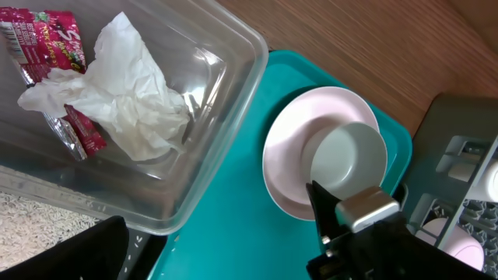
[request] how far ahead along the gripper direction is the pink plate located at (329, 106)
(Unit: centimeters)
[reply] About 25.7 cm.
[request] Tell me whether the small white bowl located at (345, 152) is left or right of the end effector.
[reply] Right, as far as I can tell.
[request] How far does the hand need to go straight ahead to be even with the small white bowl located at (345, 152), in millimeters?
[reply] About 255 mm.
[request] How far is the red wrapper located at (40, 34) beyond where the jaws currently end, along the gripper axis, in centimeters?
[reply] That'd be 16.7 cm.
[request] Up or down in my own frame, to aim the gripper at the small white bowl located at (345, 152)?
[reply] Shift down.
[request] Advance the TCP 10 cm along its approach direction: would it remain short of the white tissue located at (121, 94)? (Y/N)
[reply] Y.
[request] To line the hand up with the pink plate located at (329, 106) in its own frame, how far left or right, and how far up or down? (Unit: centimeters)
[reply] The gripper should go 10.8 cm right and 3.6 cm down.
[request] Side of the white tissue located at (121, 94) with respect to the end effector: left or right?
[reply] Left, that's it.
